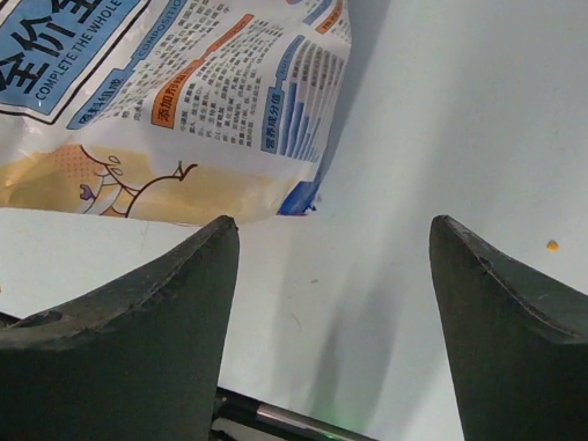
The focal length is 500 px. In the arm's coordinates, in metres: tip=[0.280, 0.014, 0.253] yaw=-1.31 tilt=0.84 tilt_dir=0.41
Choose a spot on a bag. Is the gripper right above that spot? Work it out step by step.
Bag: at (96, 30)
Where the gripper would land: (388, 168)
Gap right in the image ≈ -0.081 m
Gap up in the image ≈ 0.063 m
Image right, in the arm's axes = (cos(yaw), sin(yaw)) = (cos(-1.31), sin(-1.31)) = (0.258, -0.966)
Image up, in the arm's axes = (-sin(yaw), cos(yaw)) = (0.966, 0.258)
Move = gap right × image right + gap up × image up = -0.081 × (0.258, -0.966) + 0.063 × (0.966, 0.258) = (0.040, 0.095) m
New position = tip + move = (0.280, 0.014) + (0.040, 0.095) = (0.320, 0.109) m
Length of the move = √(0.040² + 0.095²) = 0.103 m
Lined up (within 0.02 m)? 0.103 ≥ 0.02, so no
